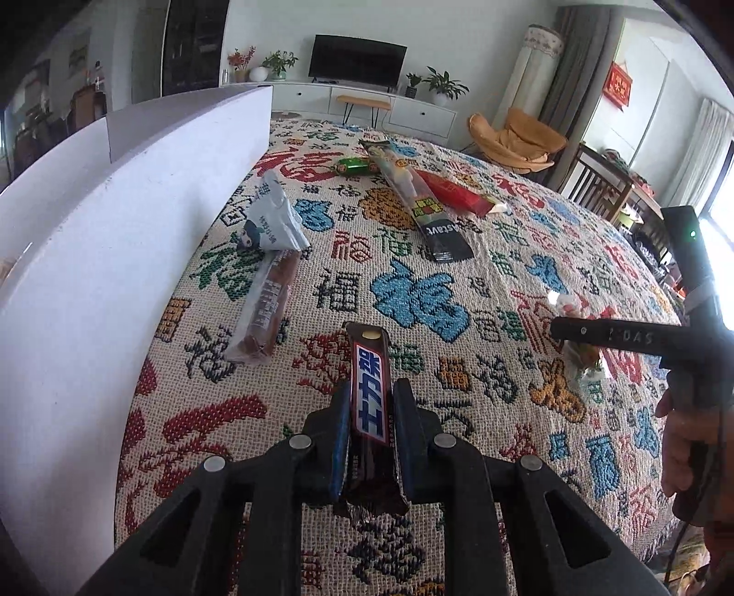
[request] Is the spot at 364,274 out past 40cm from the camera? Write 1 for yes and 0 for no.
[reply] 0
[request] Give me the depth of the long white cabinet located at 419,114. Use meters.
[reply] 2.157m
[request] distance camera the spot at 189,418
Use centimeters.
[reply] 11.7cm
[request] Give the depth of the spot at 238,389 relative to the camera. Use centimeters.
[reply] 13.4cm
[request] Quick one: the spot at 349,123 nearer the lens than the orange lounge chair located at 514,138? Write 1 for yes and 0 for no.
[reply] 0
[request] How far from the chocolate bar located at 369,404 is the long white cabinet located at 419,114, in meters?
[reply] 2.855m
